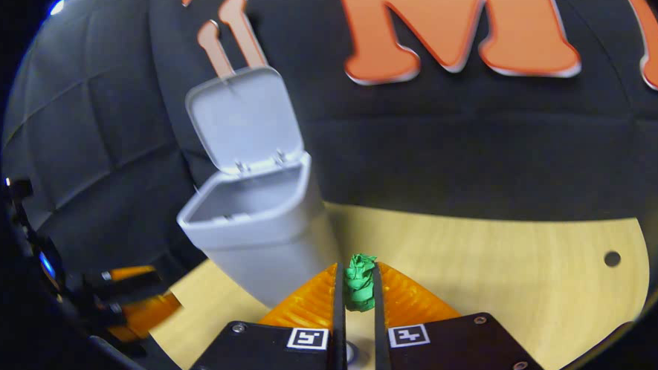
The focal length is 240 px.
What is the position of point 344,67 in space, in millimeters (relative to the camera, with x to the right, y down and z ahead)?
(25, -239, 380)

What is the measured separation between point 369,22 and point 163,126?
2.990 feet

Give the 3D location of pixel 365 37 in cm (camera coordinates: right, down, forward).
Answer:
(5.5, -27.1, 31.6)

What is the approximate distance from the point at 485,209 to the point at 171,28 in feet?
3.520

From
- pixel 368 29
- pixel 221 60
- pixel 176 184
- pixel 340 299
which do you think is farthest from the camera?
pixel 176 184

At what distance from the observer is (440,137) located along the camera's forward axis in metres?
0.395

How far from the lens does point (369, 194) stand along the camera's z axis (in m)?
0.574

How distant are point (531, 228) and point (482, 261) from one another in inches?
5.96

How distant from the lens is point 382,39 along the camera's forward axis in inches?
12.12

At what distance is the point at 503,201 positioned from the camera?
0.408 m

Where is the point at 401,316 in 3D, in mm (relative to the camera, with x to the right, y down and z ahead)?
(29, 64, 83)

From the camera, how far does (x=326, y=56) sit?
0.381 meters

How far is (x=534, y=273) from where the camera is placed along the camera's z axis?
11.15 inches

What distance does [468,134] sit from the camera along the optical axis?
36.3 centimetres

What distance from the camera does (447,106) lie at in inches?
13.66

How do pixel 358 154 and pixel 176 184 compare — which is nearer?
pixel 358 154

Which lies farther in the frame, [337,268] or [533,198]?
[533,198]

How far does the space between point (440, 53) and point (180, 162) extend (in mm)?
1024

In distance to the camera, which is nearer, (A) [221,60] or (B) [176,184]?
(A) [221,60]

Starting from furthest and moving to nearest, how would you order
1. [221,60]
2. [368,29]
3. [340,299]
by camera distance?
1. [221,60]
2. [368,29]
3. [340,299]

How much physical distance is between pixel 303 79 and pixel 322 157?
0.689 feet

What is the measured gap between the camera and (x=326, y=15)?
0.315 metres

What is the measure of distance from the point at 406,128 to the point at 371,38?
7.87 inches
